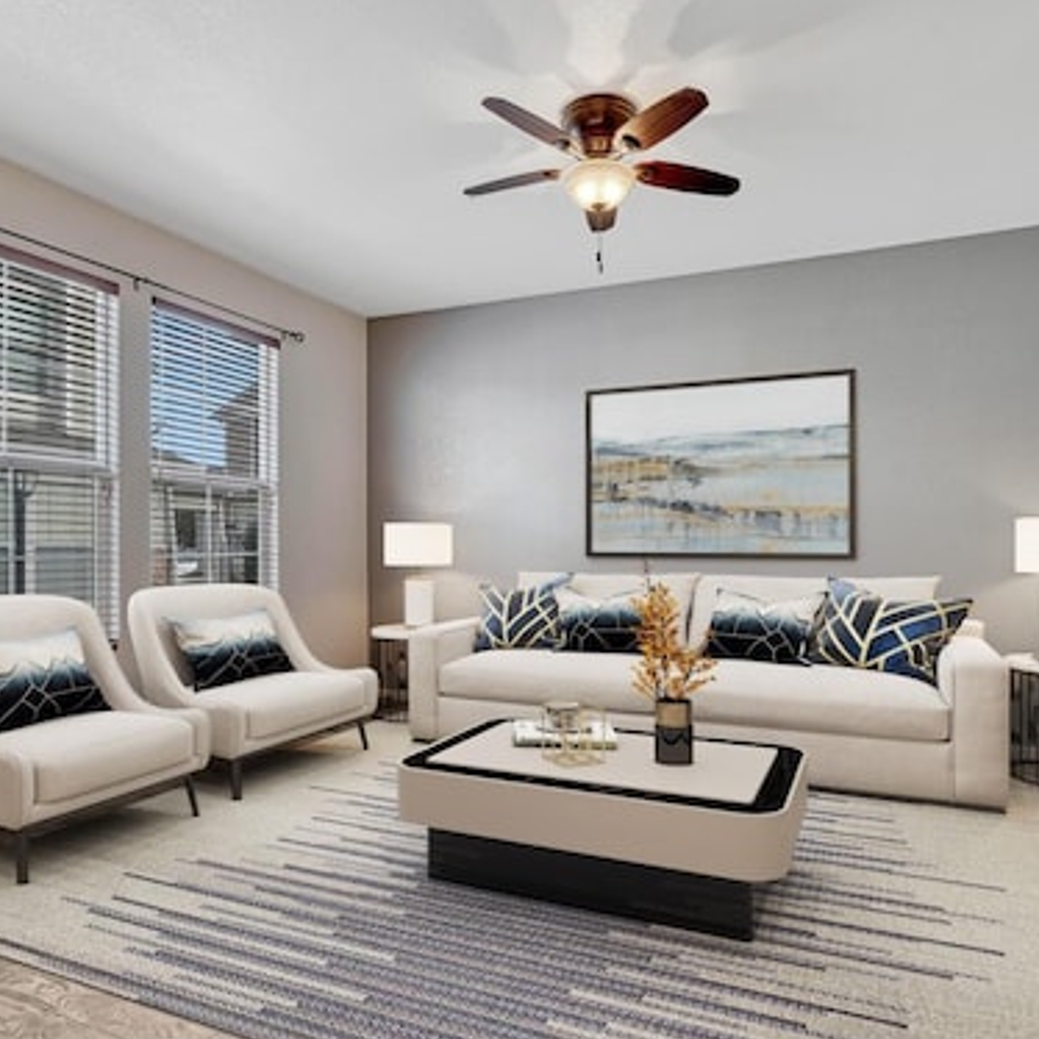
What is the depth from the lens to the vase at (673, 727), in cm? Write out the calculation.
Edges: (673, 697), (673, 766)
True size across the line of sight ≈ 22.7 cm
Size in the image = 766 - 697 = 69 px
Focal length ≈ 790 px
Distance from the camera = focal length · true size / size in the image = 790 · 22.7 / 69 = 259.9 cm
